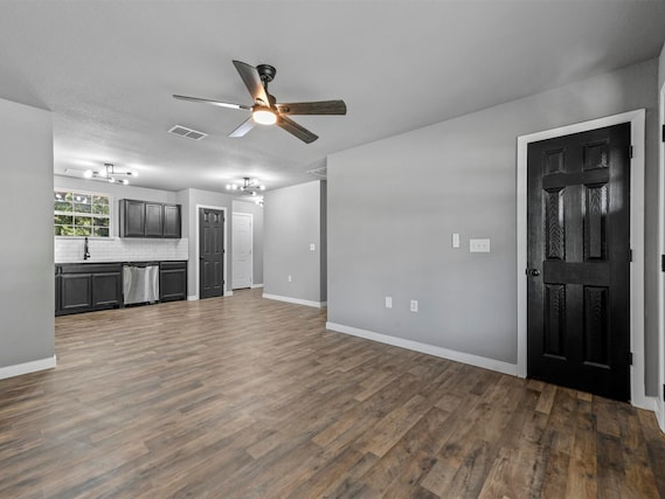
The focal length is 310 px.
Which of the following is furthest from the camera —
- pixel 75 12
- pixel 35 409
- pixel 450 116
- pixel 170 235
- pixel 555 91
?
pixel 170 235

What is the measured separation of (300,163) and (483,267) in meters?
3.10

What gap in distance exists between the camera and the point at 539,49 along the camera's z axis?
7.38 ft

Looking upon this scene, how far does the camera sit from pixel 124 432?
1.91 m

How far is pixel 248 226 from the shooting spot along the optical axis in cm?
896

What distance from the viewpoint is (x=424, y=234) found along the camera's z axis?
3.60 metres

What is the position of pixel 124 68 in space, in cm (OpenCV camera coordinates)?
(-161, -140, 233)

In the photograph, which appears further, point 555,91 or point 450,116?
point 450,116

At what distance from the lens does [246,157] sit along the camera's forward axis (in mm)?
4643

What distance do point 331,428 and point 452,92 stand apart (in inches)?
113

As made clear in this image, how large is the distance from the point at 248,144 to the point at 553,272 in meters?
3.64

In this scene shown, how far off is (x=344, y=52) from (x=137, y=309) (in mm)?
5929

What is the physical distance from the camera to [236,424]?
80.0 inches

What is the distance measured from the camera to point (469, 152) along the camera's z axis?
10.7 ft

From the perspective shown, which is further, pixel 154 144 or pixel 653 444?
pixel 154 144

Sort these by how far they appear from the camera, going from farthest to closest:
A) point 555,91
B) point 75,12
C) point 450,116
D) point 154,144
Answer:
point 154,144 → point 450,116 → point 555,91 → point 75,12

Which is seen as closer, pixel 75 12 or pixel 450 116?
pixel 75 12

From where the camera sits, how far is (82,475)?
1.54 meters

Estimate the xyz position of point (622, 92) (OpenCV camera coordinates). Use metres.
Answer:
(2.21, -1.20, 2.52)

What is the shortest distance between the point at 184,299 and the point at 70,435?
5.44 m

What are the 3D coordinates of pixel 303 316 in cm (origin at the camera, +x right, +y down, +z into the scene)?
(-52, 115, 539)

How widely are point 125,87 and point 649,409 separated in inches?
188

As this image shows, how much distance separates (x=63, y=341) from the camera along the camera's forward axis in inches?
147
